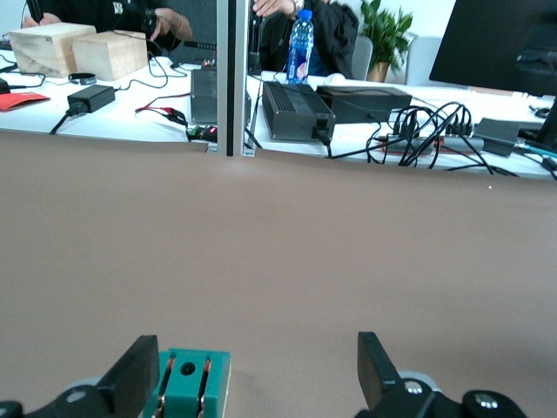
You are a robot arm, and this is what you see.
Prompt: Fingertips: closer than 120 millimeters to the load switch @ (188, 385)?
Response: yes

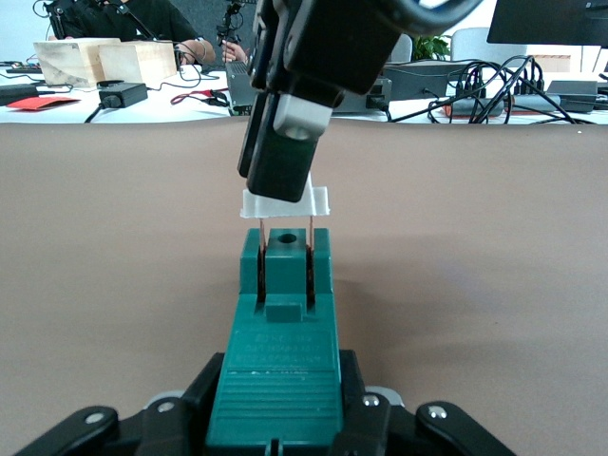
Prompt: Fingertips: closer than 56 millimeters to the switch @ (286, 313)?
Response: yes

